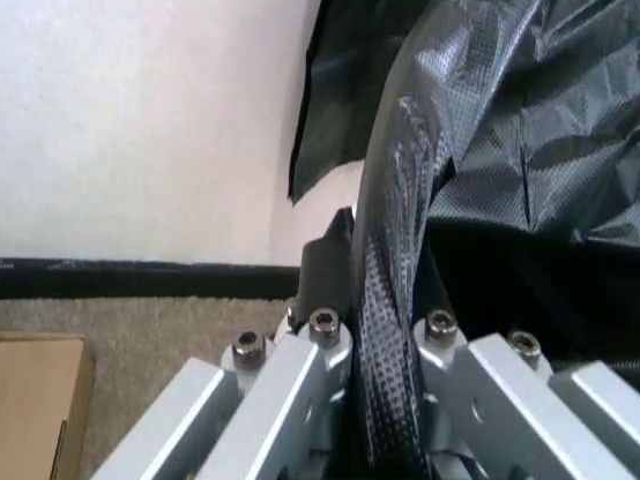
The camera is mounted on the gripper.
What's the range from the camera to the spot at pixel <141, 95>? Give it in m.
The depth of the spot at pixel <141, 95> is 0.355 m.
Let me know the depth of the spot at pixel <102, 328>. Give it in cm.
The estimated depth of the spot at pixel <102, 328> from the camera is 47.7 cm.
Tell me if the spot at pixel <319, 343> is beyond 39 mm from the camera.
yep
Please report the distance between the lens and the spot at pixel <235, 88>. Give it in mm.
From the lens, the spot at pixel <235, 88> is about 371 mm away.
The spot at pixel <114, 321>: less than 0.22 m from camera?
nope
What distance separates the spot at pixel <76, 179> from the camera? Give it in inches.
The distance between the lens and the spot at pixel <76, 179> is 15.5 in.
